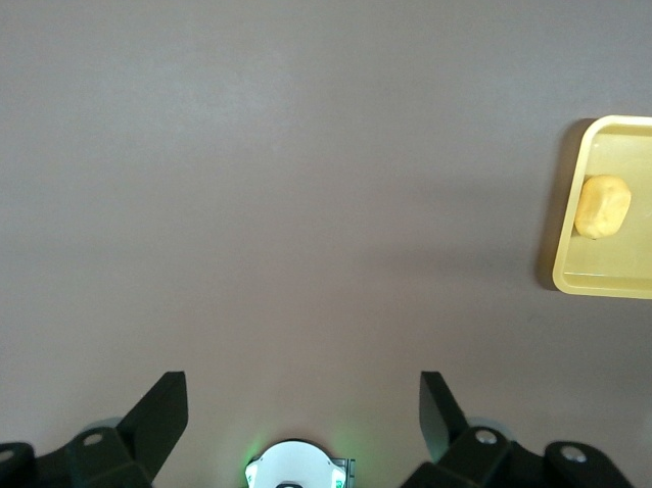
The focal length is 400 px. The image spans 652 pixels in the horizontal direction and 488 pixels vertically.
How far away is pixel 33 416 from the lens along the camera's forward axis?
0.747 meters

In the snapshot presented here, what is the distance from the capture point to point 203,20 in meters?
0.554

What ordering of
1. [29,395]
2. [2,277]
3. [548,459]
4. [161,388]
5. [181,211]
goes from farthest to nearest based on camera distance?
[29,395]
[2,277]
[181,211]
[161,388]
[548,459]

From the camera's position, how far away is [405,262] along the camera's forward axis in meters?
0.625

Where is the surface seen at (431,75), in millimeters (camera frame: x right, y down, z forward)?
(149, -237, 555)

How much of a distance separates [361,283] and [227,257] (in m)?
0.220

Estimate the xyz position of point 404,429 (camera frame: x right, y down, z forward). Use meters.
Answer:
(0.140, 0.332, 0.701)

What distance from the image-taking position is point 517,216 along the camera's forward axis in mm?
597

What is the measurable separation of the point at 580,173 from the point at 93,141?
2.374 feet

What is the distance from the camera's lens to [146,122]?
593mm

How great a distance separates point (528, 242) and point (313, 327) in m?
0.367

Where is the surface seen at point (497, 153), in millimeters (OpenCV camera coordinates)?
(250, -132, 575)

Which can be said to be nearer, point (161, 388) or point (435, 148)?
point (161, 388)

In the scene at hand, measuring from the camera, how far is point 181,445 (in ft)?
2.437

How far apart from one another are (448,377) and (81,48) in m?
0.764

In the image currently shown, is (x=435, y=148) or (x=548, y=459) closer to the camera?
(x=548, y=459)

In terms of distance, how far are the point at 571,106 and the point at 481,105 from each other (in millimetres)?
125

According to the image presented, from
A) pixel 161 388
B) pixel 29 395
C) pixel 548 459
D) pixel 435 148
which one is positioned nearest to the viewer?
pixel 548 459

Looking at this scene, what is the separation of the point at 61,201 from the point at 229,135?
0.977ft

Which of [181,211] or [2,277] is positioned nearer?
[181,211]

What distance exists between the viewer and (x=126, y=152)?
607 millimetres

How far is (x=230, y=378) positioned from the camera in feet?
2.288

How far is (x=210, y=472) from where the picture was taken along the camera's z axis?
755mm
